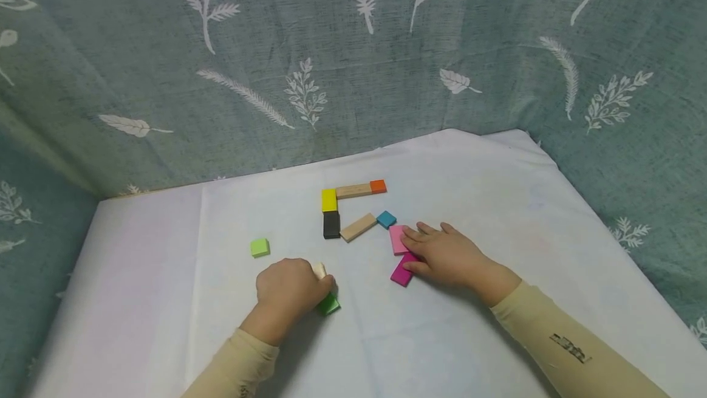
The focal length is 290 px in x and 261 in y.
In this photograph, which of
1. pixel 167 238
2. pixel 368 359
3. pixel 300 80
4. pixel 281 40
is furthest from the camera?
pixel 167 238

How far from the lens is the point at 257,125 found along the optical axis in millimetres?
594

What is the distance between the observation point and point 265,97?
1.810ft

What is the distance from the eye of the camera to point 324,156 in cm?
67.8

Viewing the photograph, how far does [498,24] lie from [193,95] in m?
0.562

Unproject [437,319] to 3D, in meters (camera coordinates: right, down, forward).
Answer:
(0.134, 0.213, 0.468)

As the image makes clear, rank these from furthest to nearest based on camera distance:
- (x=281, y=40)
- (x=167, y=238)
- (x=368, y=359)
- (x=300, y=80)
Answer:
(x=167, y=238) > (x=300, y=80) > (x=281, y=40) > (x=368, y=359)

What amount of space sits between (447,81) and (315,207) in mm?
386

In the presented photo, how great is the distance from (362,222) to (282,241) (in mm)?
158

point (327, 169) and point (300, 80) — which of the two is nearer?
point (300, 80)

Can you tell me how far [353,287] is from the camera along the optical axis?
512 mm

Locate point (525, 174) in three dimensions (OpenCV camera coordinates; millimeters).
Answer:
(365, -58, 612)

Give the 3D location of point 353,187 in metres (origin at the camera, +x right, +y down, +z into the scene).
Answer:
(0.000, -0.027, 0.624)

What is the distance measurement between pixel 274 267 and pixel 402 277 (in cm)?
21.4

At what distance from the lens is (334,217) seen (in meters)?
0.588

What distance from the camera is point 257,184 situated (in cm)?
65.3

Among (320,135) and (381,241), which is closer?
(381,241)

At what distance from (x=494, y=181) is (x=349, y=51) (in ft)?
1.321

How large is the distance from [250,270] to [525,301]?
0.439 metres

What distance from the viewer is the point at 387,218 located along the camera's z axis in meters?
0.577

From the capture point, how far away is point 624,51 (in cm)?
44.4

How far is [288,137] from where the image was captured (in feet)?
2.059

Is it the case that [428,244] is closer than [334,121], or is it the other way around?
[428,244]
